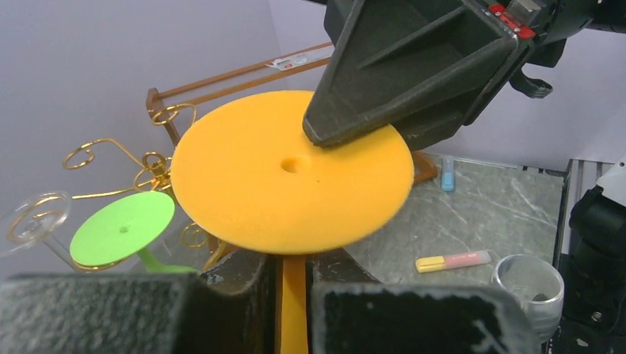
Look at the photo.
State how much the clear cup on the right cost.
The photo can't show what the cup cost.
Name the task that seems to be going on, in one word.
handover
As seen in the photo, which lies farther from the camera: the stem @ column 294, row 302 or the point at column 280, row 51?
the point at column 280, row 51
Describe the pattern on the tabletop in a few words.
grey marble with pale veins
